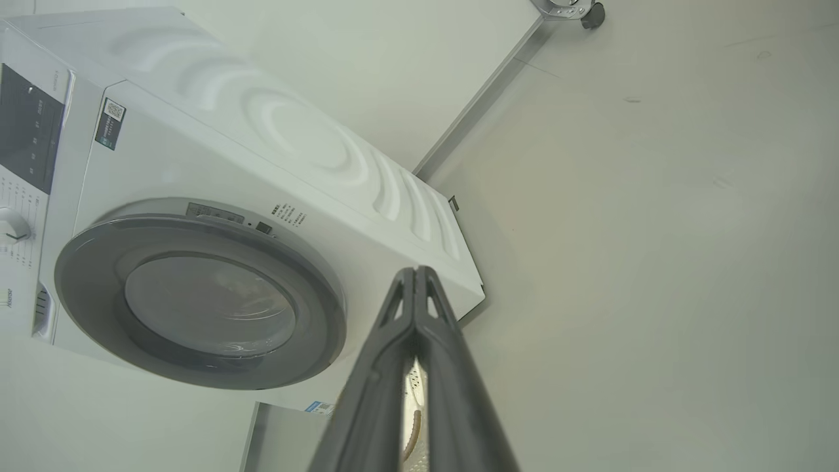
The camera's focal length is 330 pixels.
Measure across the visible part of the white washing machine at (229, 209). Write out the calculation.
Actual size ≈ 65.1 cm
Opposite edges: (187, 381), (263, 72)
Apparent size = √((263 - 187)² + (381 - 72)²) = 318 px
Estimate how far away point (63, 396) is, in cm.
105.1
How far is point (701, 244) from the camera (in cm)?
42.9
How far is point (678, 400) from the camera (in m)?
0.374
